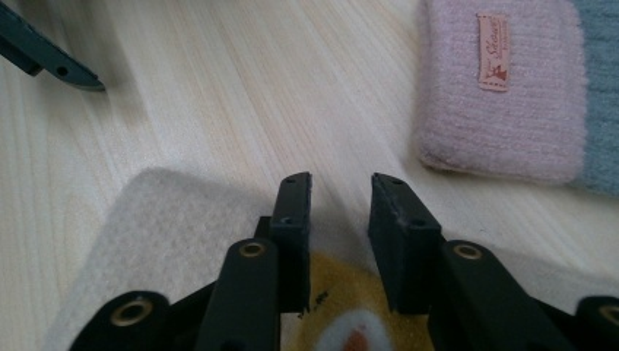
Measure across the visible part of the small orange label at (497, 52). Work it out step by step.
True size ≈ 1.0 cm
Opposite edges: (480, 52), (508, 52)
Size in pixels = 508 - 480 = 28 px
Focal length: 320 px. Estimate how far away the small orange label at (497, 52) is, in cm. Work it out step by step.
Depth = focal length * true size / size in pixels = 320 * 1.0 / 28 = 11.4 cm
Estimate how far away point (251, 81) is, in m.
0.135
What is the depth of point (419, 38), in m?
0.133
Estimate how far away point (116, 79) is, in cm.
13.8
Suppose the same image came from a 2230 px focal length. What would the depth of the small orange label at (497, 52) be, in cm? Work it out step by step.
Depth = focal length * true size / size in pixels = 2230 * 1.0 / 28 = 79.6 cm
